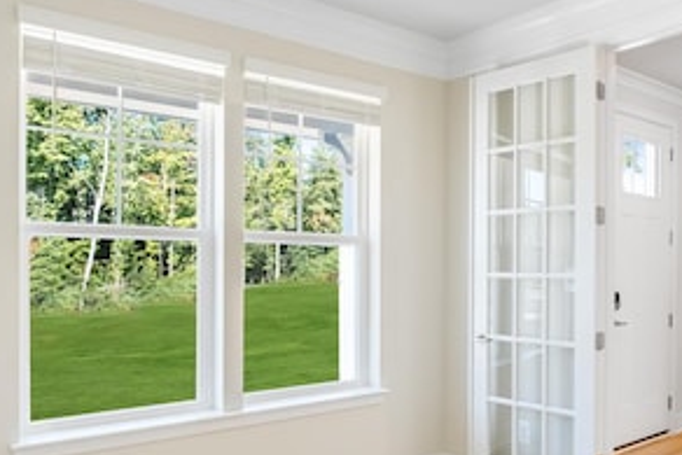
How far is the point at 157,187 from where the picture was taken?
3108 mm

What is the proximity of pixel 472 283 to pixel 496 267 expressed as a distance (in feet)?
0.59

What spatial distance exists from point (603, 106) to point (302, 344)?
2.69 metres

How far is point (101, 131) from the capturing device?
2940 mm

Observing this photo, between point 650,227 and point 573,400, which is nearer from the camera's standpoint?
point 573,400

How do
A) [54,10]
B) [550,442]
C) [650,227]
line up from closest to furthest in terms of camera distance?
[54,10]
[550,442]
[650,227]

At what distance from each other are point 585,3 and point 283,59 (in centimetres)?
150

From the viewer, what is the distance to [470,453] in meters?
3.67

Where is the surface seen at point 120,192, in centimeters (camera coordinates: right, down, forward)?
(-94, -14, 295)

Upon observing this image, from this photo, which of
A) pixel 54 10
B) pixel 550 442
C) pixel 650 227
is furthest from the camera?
pixel 650 227

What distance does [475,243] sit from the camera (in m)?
3.76

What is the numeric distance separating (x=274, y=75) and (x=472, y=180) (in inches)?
49.6

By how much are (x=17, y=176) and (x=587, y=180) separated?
2.50 meters

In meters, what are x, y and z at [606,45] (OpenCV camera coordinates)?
(1.31, -0.88, 3.24)

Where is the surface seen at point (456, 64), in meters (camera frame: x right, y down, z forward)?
(0.70, -0.97, 4.00)

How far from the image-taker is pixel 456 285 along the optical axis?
3.95 m

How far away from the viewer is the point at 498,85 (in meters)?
3.66

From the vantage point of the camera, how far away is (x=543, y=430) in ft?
11.0

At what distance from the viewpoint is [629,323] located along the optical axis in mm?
4549

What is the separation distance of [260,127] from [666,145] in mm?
3213

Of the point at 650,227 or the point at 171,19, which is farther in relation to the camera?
the point at 650,227

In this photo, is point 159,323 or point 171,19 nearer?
point 171,19

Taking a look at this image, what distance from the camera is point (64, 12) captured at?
2.78 meters
